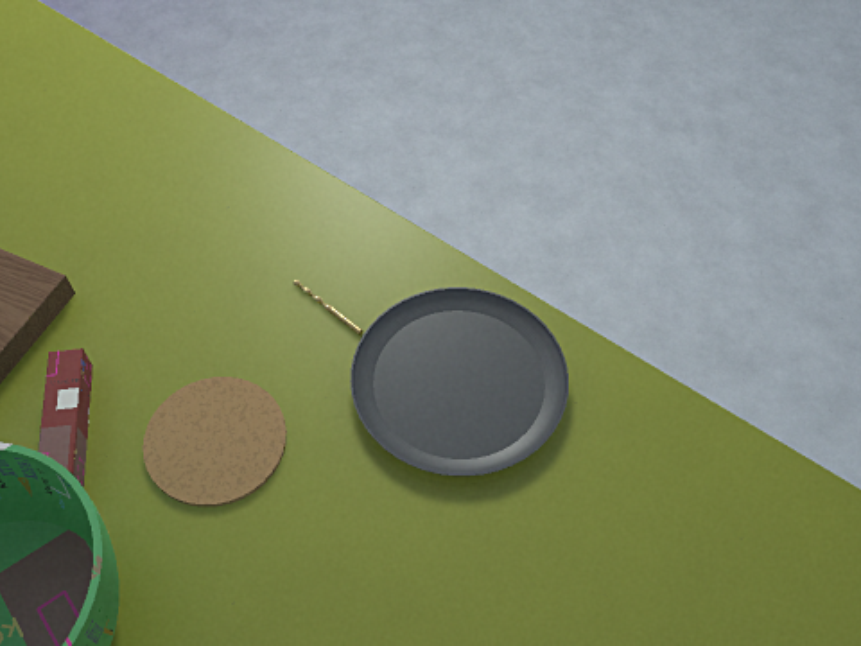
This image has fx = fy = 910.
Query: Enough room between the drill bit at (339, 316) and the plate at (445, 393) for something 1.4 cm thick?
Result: No.
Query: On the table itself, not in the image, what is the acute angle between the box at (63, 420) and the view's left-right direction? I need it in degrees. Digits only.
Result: 82
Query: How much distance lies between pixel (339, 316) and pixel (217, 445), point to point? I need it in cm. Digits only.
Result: 11.8
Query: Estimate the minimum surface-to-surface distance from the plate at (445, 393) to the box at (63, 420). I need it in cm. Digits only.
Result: 16.5
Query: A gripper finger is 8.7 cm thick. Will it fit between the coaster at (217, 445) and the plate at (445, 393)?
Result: No.
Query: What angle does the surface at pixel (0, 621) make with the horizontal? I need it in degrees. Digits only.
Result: 0
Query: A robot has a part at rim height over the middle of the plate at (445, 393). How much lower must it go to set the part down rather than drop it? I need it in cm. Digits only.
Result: 0.8
